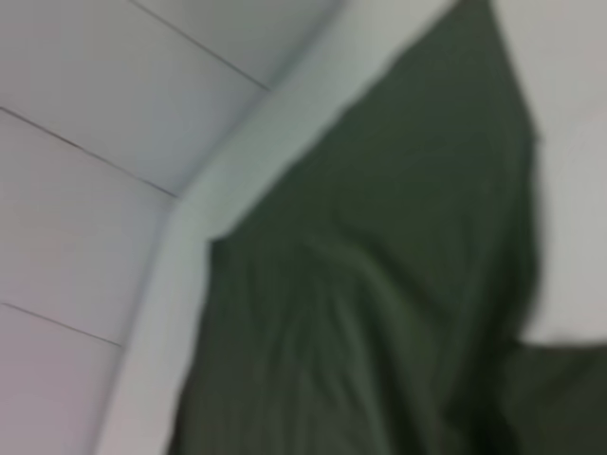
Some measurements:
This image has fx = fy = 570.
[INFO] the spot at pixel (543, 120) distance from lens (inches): 15.6
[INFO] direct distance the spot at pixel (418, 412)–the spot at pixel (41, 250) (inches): 35.6
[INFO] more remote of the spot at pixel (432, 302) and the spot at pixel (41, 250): spot at pixel (41, 250)
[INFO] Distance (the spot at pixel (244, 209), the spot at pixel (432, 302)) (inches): 20.3
